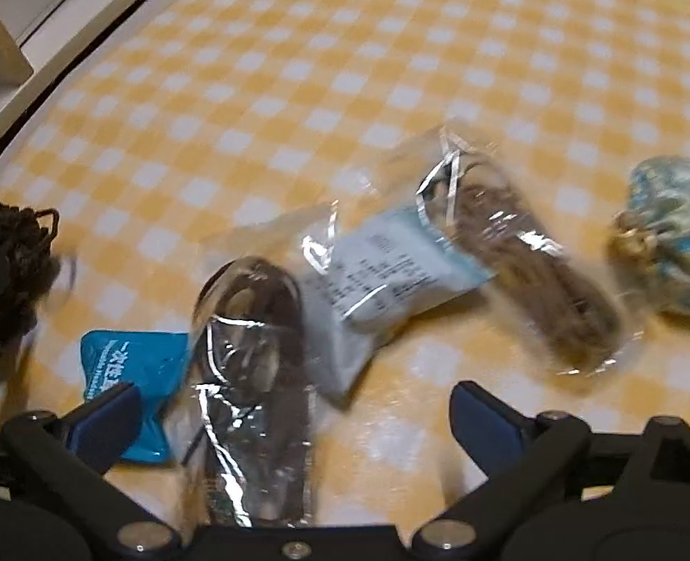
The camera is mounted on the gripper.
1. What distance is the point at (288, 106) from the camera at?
approximately 321 millimetres
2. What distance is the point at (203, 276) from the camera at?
approximately 258 millimetres
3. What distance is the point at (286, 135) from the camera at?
approximately 306 millimetres
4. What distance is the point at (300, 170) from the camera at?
approximately 290 millimetres
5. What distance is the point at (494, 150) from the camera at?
approximately 290 millimetres
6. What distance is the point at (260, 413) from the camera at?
approximately 196 millimetres
